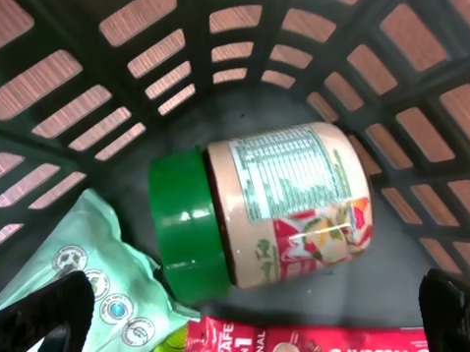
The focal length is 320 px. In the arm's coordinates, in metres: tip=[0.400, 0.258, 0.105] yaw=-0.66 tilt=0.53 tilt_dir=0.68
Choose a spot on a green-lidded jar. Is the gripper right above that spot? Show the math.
Green-lidded jar: pixel (267, 219)
Spot straight below the gripper: (248, 272)
Error right in the image ≈ 0.006 m
Error up in the image ≈ 0.020 m
Image right, in the arm's axes = (cos(yaw), sin(yaw)) = (cos(-0.66), sin(-0.66)) = (0.790, -0.613)
Image up, in the arm's axes = (-sin(yaw), cos(yaw)) = (0.613, 0.790)
Move = error right × image right + error up × image up = 0.006 × (0.790, -0.613) + 0.020 × (0.613, 0.790) = (0.017, 0.012) m
Target = tip + move = (0.400, 0.258) + (0.017, 0.012) = (0.417, 0.270) m
Distance to move = √(0.017² + 0.012²) = 0.021 m
Lined up (within 0.02 m)? 0.021 ≥ 0.02, so no
